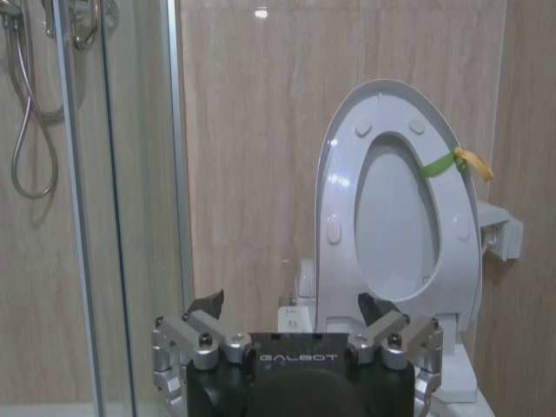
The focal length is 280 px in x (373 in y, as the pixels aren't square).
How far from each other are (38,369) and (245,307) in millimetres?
786

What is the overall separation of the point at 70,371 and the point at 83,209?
721mm

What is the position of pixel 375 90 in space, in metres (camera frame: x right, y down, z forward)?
(0.243, -0.228, 0.715)

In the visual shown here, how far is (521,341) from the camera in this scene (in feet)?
2.94

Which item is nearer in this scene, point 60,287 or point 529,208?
point 529,208

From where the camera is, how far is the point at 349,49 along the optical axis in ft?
3.07

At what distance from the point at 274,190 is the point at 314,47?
0.38m

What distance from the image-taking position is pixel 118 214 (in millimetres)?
647

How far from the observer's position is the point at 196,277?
104.3cm

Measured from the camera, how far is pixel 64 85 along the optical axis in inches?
24.80

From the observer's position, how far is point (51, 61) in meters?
0.92

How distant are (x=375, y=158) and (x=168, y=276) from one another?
69.2 centimetres

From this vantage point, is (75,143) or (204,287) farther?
(204,287)

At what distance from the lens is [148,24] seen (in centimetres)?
80.1

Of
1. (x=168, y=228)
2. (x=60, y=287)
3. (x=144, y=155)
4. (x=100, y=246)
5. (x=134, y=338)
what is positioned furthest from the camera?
(x=60, y=287)

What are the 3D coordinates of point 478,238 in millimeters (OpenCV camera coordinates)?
(459, 49, 648)

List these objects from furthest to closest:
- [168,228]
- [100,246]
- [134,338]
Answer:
[168,228]
[134,338]
[100,246]

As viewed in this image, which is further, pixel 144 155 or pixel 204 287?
pixel 204 287

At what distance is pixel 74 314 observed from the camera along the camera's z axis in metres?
1.03

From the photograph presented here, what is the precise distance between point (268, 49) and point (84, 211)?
64.0cm

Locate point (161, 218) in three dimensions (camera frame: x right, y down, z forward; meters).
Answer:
(-0.375, 0.019, 0.888)

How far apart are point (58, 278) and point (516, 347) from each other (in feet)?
5.20

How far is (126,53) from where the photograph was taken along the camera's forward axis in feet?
2.21
